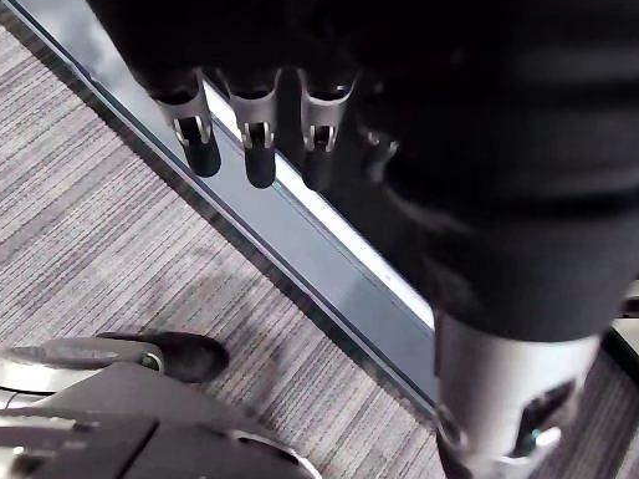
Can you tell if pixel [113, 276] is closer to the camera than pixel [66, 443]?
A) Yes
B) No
B)
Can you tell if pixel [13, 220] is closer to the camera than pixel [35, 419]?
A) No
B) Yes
A)
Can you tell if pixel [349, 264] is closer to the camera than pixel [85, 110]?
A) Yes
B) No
A)
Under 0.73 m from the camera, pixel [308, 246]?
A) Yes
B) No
A)
